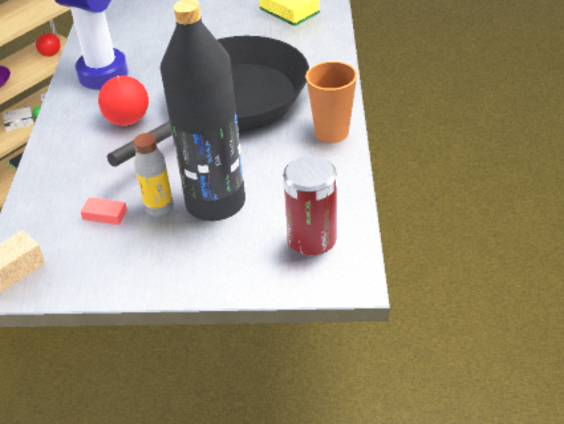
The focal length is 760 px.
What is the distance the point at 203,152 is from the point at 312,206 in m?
0.16

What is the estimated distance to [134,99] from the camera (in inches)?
47.02

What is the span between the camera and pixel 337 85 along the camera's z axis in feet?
3.84

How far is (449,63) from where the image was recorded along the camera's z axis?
2.82 meters

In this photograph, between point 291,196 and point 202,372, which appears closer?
point 291,196

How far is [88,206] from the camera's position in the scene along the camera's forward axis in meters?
1.08

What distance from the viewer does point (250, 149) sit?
1178mm

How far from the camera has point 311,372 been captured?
1889 millimetres

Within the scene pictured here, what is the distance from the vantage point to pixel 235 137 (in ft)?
3.29

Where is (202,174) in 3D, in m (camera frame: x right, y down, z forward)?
(-0.106, -0.049, 1.008)

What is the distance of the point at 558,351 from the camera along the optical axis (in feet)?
6.26

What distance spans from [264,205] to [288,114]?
0.21m

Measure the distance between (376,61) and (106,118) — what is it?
1797 millimetres

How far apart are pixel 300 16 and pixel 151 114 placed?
0.36 meters

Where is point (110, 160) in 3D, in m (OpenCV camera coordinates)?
(-0.245, -0.074, 1.077)
